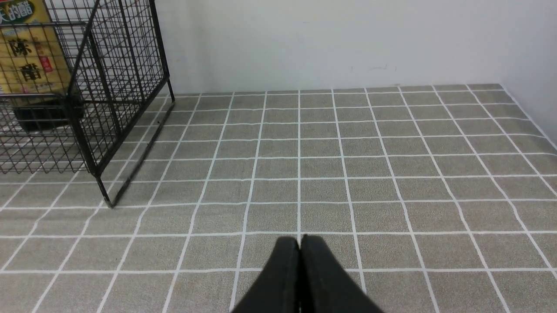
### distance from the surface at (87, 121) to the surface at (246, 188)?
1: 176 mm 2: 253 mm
2

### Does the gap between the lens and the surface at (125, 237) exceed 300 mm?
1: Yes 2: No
1

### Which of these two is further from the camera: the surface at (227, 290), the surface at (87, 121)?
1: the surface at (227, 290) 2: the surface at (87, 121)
2

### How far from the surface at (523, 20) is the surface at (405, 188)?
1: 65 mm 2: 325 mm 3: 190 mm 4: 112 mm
2

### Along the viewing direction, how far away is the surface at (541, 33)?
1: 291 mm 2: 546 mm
2

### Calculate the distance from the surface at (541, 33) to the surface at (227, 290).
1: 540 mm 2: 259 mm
1

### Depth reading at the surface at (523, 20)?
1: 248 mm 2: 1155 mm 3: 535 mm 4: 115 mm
3

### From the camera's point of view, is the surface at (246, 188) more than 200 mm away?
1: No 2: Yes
2

